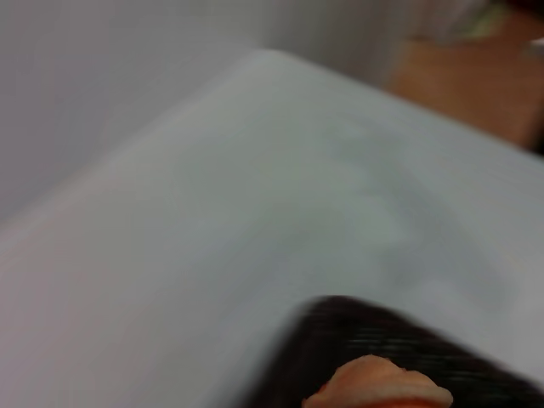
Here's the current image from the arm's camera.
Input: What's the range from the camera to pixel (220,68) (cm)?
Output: 63.8 cm
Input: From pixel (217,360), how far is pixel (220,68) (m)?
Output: 0.374 m
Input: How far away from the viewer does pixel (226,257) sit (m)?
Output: 0.470 m
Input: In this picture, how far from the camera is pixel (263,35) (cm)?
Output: 68.5 cm
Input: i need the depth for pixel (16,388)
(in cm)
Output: 37.8 cm
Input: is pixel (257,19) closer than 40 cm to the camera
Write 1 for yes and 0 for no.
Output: 0
